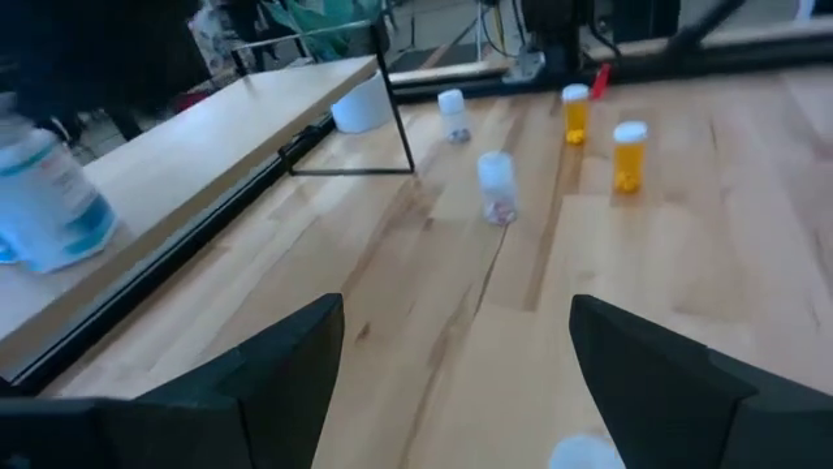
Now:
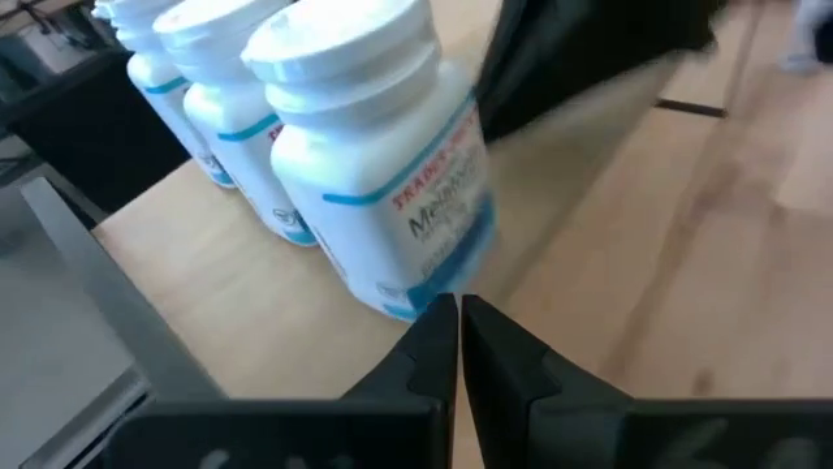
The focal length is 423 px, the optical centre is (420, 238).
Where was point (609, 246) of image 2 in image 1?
[326, 265]
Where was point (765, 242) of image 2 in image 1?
[418, 240]
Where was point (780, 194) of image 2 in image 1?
[432, 212]
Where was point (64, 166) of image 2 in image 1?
out of view
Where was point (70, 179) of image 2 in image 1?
out of view
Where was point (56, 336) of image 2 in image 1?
out of view
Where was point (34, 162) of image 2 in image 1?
out of view
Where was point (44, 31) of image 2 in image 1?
out of view
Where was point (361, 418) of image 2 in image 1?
on the gripper
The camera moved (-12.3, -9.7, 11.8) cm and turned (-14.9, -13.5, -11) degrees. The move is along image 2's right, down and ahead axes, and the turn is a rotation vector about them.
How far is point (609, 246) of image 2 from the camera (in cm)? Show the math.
In image 1: (326, 265)
Lens distortion: small
Corrected for the turn = (326, 265) rotated by (14.9, 13.5, 11) degrees = (433, 146)
Disparity in x = 433 - 609 = -176 px
Pixels from centre = 433 - 420 = 13 px
Depth = (focal length · move right - pixels from centre · move ahead) / disparity = (423 · (-12.3) - 13 · 11.8) / (-176) = (-5202.9 - 153.4) / (-176) = -5356.3 / (-176) = 30.4 cm
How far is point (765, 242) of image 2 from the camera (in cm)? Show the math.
In image 1: (418, 240)
Lens distortion: small
Corrected for the turn = (418, 240) rotated by (14.9, 13.5, 11) degrees = (532, 136)
Disparity in x = 532 - 765 = -233 px
Pixels from centre = 532 - 420 = 112 px
Depth = (focal length · move right - pixels from centre · move ahead) / disparity = (423 · (-12.3) - 112 · 11.8) / (-233) = (-5202.9 - 1321.6) / (-233) = -6524.5 / (-233) = 28.0 cm
